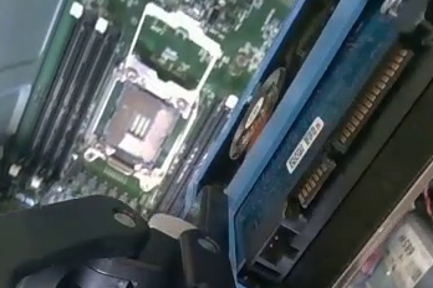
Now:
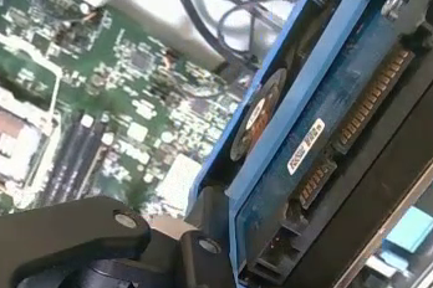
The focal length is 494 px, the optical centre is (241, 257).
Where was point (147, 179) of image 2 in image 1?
hidden
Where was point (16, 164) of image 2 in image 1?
[148, 146]
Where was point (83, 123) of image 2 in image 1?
[227, 103]
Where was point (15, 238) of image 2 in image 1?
on the gripper
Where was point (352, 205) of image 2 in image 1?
moved
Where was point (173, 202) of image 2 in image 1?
hidden
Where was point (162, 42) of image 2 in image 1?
hidden
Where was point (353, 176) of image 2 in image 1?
moved
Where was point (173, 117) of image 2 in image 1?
hidden
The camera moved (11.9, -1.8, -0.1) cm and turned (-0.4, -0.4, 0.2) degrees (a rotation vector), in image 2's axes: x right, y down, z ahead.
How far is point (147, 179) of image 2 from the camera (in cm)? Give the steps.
Same point in image 1: hidden, so can't triangulate
Depth by eye ≈ 43.7 cm
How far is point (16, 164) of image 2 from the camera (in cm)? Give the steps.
Same point in image 1: (148, 146)
Lens distortion: small
Without the rotation = (148, 146) rotated by (0.4, 0.4, -0.2) degrees = (151, 143)
Disparity in x = 151 - 16 = 135 px
Pixels from centre = 151 - 241 = -90 px
Depth = (focal length * move right - pixels from centre * move ahead) / disparity = (494 * 11.9 - (-90) * (-0.1)) / 135 = (5878.6 - 9) / 135 = 5869.6 / 135 = 43.5 cm
